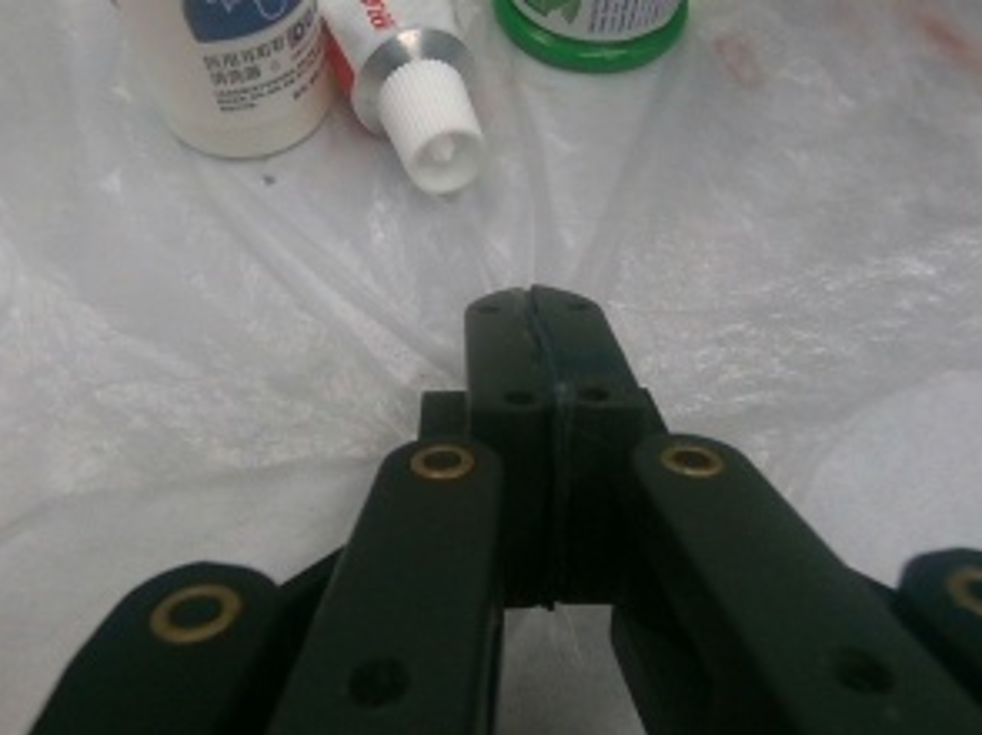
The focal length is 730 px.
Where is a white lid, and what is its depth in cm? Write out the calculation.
Pixel: (425, 108)
Edge pixels: (411, 65), (452, 189)
Apparent size = sqrt((452 - 411)^2 + (189 - 65)^2) = 131 px
Physical size ≈ 2.0 cm
Distance from the camera = focal length * physical size / apparent size = 730 * 2.0 / 131 = 11.1 cm
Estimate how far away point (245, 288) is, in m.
0.113
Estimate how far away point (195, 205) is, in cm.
11.9
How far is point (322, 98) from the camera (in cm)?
12.4
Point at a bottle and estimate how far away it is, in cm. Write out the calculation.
Pixel: (228, 55)
Edge pixels: (145, 78), (325, 78)
Apparent size = 325 - 145 = 180 px
Physical size ≈ 2.8 cm
Distance from the camera = focal length * physical size / apparent size = 730 * 2.8 / 180 = 11.4 cm
